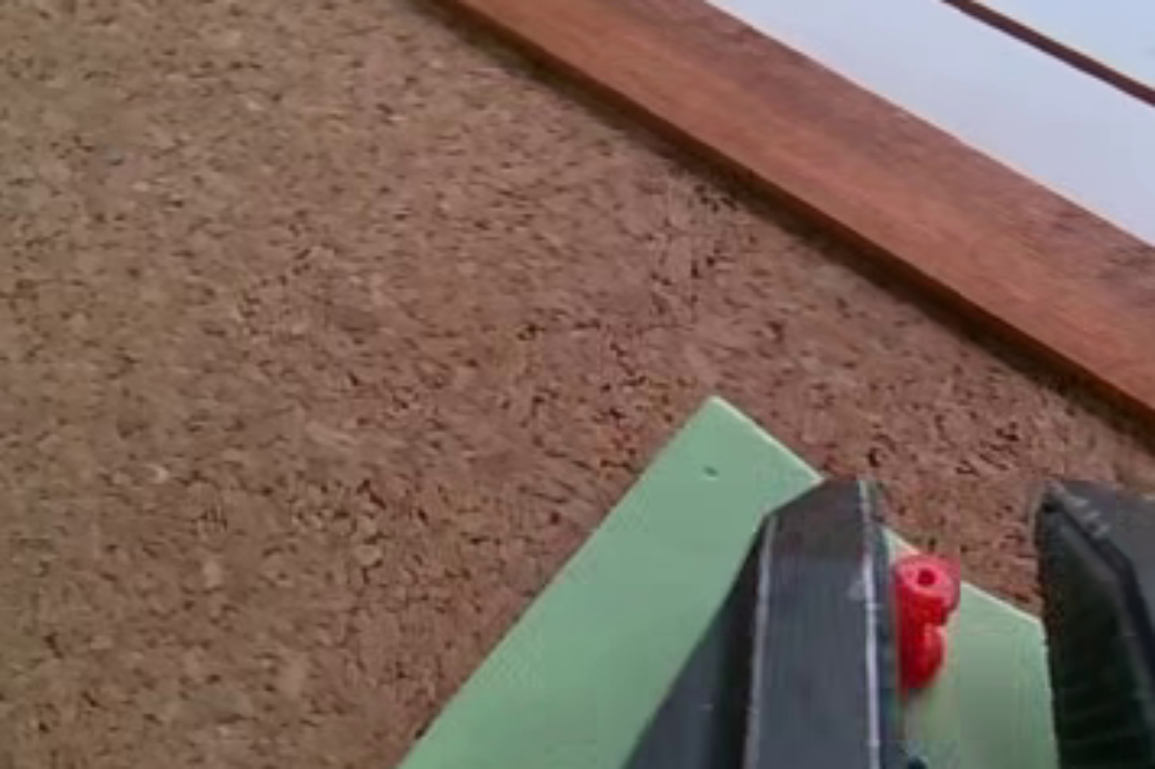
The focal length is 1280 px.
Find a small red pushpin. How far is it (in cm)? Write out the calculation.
Position in the image: (929, 588)
Edges: (926, 556), (926, 686)
Size in the image = 686 - 556 = 130 px
Real size ≈ 1.1 cm
Depth = focal length * real size / size in the image = 1280 * 1.1 / 130 = 10.8 cm
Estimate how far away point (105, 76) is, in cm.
15.2
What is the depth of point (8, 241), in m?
0.138
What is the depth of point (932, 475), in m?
0.126
